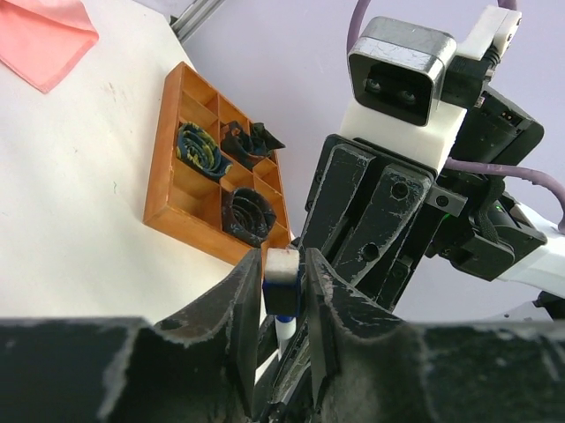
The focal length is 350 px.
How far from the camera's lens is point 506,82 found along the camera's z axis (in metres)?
0.618

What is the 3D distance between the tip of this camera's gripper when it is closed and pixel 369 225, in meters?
0.048

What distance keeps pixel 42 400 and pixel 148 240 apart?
0.421 meters

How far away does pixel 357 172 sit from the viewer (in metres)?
0.170

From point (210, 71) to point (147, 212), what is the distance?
1.689ft

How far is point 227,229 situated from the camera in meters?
0.478

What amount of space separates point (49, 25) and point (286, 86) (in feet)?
1.456

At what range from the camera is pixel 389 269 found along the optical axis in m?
0.185

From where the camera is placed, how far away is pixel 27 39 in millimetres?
415

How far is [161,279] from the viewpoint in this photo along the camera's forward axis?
0.410 metres

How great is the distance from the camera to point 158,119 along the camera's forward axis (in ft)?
1.834

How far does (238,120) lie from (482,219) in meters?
0.562

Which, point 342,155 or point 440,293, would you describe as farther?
point 440,293

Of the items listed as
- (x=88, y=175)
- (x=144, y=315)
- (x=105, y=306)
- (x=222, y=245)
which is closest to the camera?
(x=105, y=306)

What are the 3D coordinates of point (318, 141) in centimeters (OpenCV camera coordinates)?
(6.7, -15.4, 76.5)

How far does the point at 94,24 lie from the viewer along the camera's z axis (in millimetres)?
546

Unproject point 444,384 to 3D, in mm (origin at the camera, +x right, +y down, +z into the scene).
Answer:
(14, 16, 30)

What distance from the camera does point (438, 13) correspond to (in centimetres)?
63.7

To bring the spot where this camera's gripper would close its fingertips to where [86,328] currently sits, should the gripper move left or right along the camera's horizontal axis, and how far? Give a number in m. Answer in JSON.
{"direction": "left", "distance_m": 0.018}

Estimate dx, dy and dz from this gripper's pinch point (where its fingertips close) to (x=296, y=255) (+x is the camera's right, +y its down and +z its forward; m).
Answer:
(0.006, -0.002, -0.016)

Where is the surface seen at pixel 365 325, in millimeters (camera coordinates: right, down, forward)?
(16, 24, 72)

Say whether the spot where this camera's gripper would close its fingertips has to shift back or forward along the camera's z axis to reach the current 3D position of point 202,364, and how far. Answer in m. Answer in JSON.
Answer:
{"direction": "back", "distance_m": 0.104}

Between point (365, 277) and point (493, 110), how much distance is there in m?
0.126

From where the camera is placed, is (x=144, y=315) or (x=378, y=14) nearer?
(x=144, y=315)

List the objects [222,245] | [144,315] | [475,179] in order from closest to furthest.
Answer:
[475,179] < [144,315] < [222,245]

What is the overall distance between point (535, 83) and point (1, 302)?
803 millimetres
